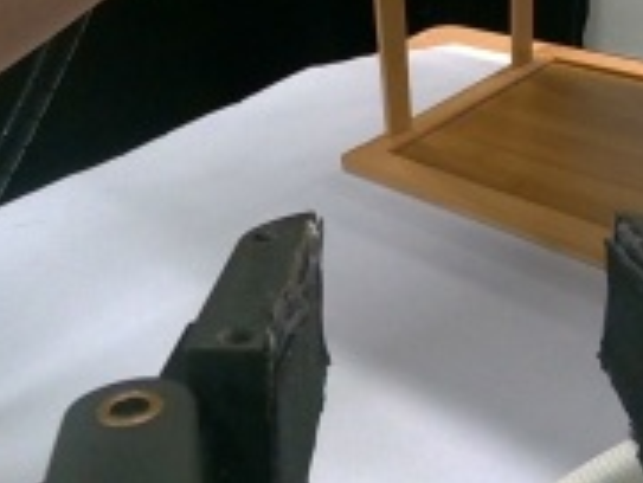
1. Checking: how far is the spot at (488, 463) from my camera right now? Round it.
28 cm
2. Which one is more distant from the lens: the spot at (172, 69) or the spot at (5, 474)?
the spot at (172, 69)
3. What's the depth to the spot at (388, 197)? Round it.
45 cm
4. What's farther from the viewpoint: the spot at (342, 118) or the spot at (623, 353)?
the spot at (342, 118)
